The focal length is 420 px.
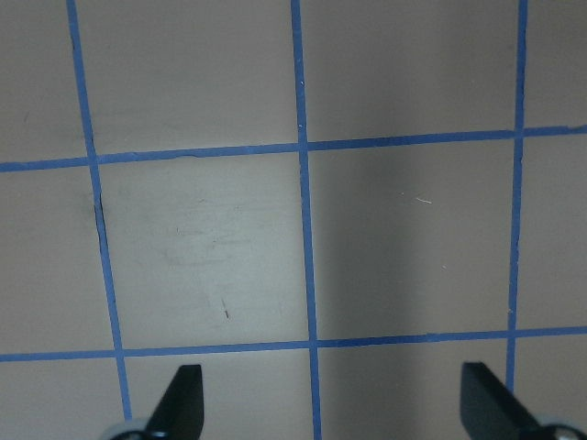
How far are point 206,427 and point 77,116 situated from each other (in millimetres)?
410

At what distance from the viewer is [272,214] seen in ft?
1.617

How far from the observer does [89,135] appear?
1.574 ft

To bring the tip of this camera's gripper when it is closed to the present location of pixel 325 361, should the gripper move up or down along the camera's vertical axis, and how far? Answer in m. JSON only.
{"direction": "down", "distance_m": 0.118}

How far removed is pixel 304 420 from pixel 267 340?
117 mm

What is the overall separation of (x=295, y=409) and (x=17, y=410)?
35.8 cm

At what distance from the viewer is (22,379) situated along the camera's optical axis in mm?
534

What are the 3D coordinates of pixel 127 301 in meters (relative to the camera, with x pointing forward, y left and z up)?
(0.514, 0.206, -0.100)

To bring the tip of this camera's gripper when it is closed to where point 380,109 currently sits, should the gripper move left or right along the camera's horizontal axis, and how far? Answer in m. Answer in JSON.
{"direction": "right", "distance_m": 0.080}

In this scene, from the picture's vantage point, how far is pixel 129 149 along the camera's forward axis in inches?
18.98

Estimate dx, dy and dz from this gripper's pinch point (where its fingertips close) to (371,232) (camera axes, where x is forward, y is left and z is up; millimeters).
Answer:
(334, -74, 43)

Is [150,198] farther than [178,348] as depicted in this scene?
No

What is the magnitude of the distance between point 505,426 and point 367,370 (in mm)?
433

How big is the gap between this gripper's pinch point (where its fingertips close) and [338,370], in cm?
38.9

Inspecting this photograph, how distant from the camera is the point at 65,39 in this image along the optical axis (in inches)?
18.17

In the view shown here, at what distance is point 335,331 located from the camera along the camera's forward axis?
0.517m

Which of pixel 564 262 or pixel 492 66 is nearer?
pixel 492 66

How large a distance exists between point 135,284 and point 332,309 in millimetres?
239

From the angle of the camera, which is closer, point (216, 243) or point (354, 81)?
point (354, 81)

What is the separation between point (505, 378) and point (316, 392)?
0.769ft

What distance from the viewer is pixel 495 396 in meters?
0.121

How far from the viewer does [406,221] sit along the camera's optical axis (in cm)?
49.1

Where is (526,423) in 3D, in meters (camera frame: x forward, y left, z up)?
(0.110, -0.060, -0.053)

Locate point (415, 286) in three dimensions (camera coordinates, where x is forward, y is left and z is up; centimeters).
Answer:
(50.5, -14.0, -8.0)

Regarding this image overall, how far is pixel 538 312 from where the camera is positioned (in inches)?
19.98
